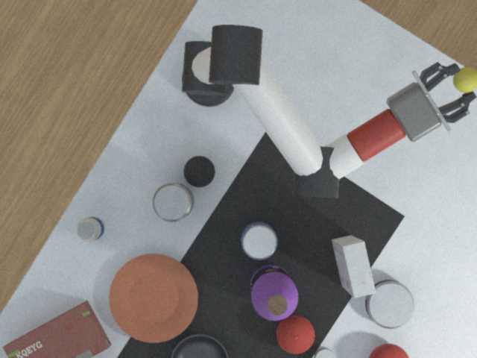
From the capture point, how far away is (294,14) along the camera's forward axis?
1856 mm

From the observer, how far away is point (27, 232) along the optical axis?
8.801 ft

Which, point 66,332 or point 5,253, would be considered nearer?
point 66,332

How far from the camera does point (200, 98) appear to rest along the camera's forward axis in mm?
1820

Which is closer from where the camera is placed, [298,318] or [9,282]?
[298,318]

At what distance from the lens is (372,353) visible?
181.1 cm

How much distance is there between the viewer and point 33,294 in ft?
6.081

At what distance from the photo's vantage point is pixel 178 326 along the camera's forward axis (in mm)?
1840

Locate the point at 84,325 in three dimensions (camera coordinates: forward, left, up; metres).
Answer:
(1.813, 0.272, -0.259)

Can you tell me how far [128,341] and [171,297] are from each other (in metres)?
0.111

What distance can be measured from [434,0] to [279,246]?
1110 mm

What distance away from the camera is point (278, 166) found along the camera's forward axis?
1854mm

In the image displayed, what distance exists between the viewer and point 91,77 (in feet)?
8.807

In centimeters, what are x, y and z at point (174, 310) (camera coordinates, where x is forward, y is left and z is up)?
(184.9, 11.5, -23.7)

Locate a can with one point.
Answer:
(390, 304)

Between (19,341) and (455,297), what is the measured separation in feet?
2.579

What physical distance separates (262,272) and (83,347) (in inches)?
13.88

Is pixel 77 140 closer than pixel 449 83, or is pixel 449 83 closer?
pixel 449 83
